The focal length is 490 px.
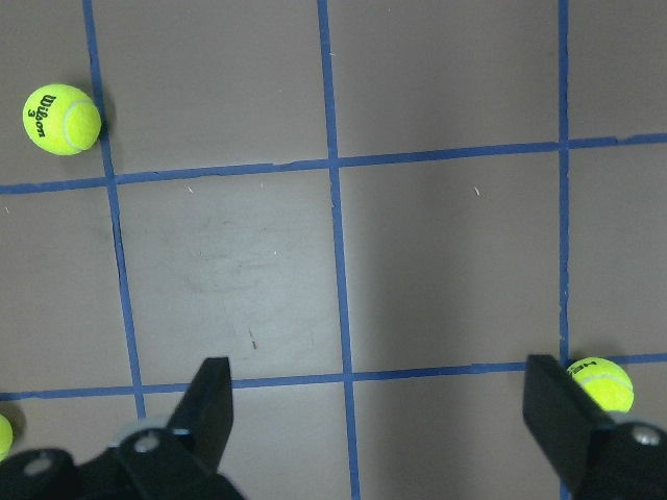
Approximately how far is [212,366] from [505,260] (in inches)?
17.57

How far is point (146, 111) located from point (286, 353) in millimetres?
301

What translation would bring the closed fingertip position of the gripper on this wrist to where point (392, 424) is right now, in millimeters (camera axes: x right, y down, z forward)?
(46, 163, 398)

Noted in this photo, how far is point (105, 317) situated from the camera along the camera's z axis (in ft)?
1.793

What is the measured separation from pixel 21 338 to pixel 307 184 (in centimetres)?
37.1

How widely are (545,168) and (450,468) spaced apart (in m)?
0.354

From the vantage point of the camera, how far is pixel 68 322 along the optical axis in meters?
0.548

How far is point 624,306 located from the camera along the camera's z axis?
53.2 centimetres

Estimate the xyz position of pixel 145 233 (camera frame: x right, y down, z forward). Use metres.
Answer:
(-0.215, -0.016, 0.532)

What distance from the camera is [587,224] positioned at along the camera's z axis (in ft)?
1.705

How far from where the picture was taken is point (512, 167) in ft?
1.683

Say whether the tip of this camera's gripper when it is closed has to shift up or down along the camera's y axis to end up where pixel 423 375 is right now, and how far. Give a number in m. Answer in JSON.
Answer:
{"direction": "down", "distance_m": 0.105}

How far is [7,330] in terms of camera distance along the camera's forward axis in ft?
1.807

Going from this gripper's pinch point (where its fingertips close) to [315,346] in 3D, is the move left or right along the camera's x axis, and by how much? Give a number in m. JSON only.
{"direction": "left", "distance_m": 0.041}

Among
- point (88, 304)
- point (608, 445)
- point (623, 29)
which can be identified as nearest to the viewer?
point (608, 445)

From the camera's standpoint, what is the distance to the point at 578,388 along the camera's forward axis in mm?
121

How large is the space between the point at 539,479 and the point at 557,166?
1.176 ft

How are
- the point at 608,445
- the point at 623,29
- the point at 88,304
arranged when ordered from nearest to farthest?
the point at 608,445 < the point at 623,29 < the point at 88,304

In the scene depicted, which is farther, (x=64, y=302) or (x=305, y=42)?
(x=64, y=302)

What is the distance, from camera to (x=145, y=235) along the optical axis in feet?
1.746

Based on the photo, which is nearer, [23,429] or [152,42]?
[152,42]

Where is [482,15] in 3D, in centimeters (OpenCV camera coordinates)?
(14.1, -23.6, 49.2)

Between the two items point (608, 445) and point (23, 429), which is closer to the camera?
point (608, 445)

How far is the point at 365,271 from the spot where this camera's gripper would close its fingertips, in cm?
37.4

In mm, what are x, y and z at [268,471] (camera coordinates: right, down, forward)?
(-86, 261, 569)

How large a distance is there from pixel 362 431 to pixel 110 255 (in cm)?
34.4

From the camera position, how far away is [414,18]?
19.44 inches
